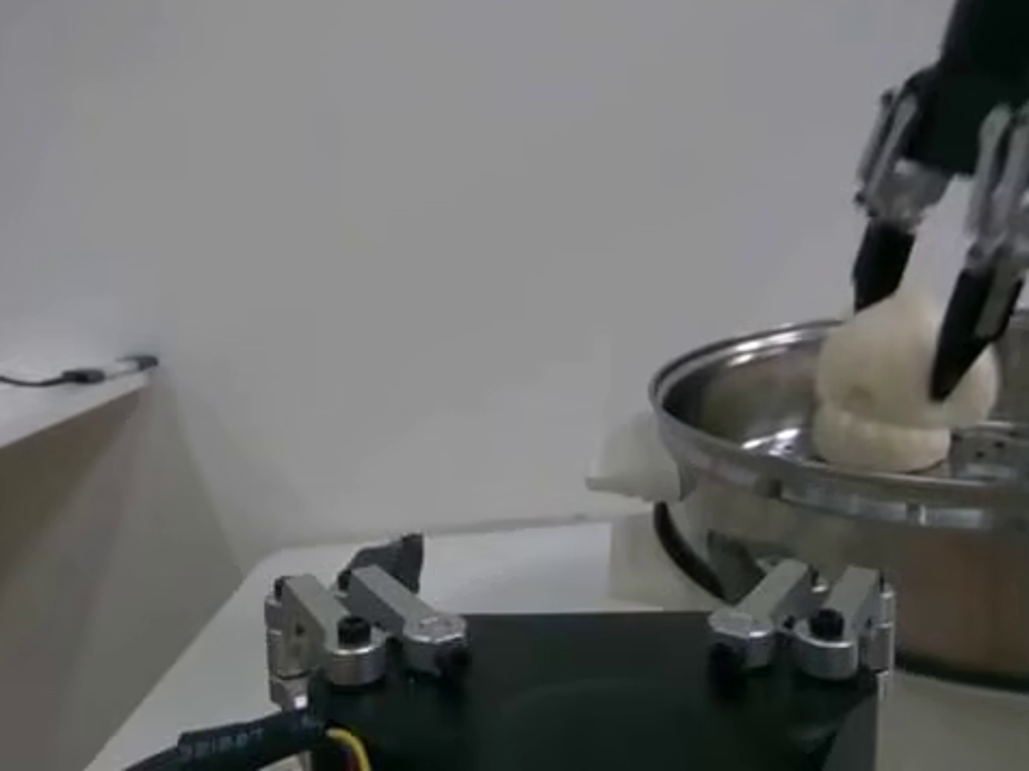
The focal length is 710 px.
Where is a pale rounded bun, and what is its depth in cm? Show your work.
Position in the image: (878, 349)
Edge pixels: (900, 425), (921, 295)
Apparent span = √((921 − 900)² + (425 − 295)²) = 132 px
Physical span ≈ 5.7 cm
Depth = focal length × physical span ÷ apparent span = 710 × 5.7 ÷ 132 = 30.7 cm
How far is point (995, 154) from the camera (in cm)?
25.0
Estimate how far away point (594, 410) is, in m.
0.70
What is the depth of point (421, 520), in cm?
73.9
